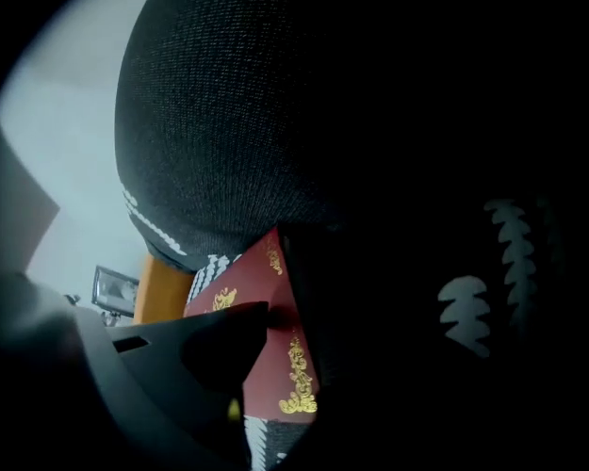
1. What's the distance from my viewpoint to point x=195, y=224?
~7.6 in.
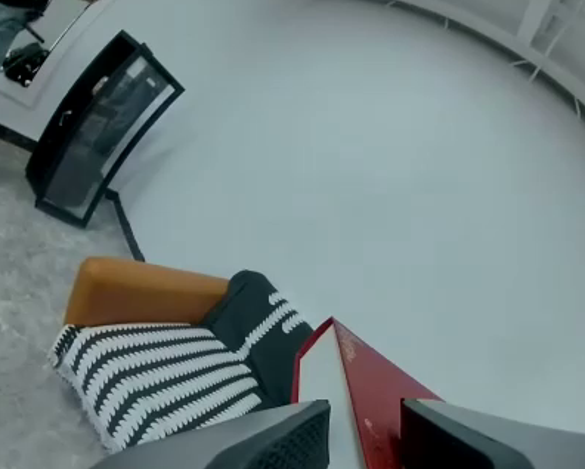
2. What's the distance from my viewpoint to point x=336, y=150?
~44.8 in.
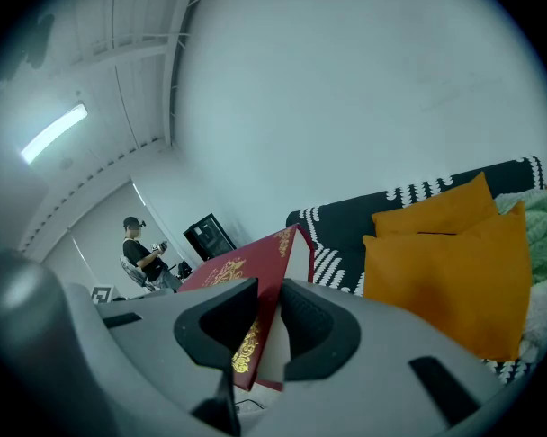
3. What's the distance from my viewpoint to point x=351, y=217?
~28.2 in.
